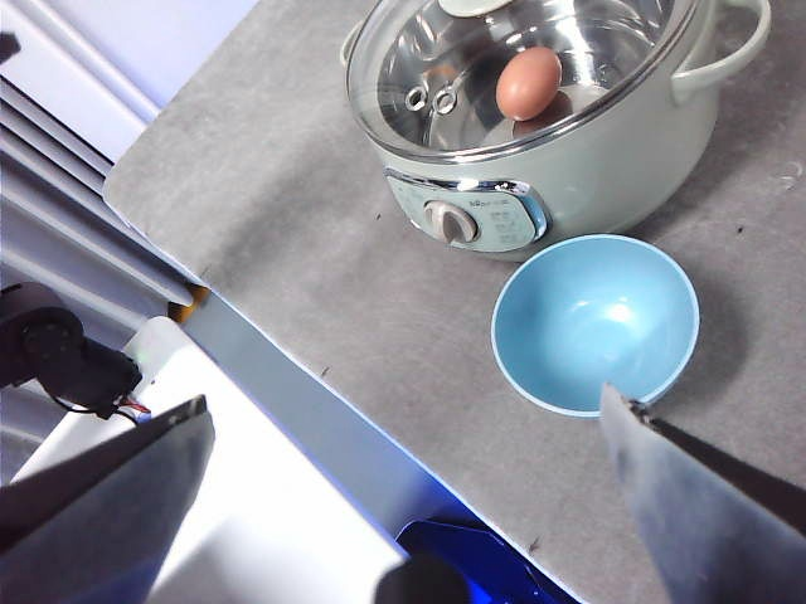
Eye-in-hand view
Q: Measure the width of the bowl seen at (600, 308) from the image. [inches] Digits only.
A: 4.7
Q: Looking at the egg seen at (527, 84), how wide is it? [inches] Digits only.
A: 1.6
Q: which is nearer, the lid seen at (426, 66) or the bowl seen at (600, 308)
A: bowl
